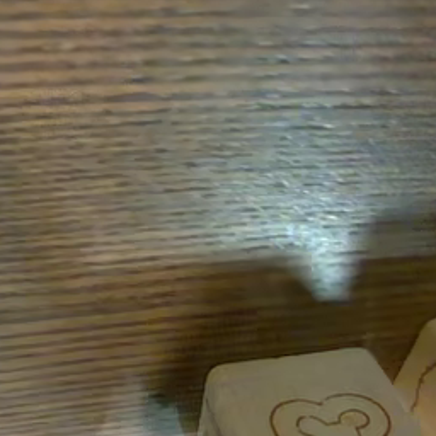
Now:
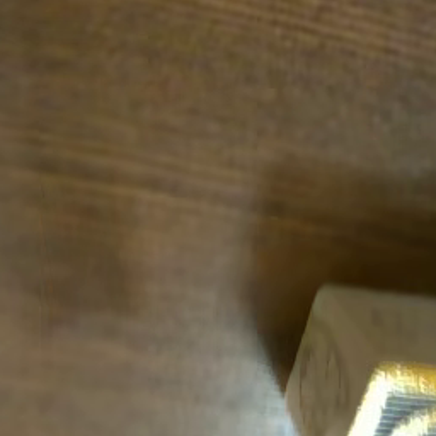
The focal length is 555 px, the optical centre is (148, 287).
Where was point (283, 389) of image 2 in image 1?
out of view
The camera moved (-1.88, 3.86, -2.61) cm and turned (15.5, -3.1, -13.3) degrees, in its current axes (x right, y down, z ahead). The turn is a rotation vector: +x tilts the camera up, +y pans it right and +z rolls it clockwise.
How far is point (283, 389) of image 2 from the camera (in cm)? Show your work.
In image 1: out of view, so can't triangulate
Depth by eye ≈ 12.1 cm
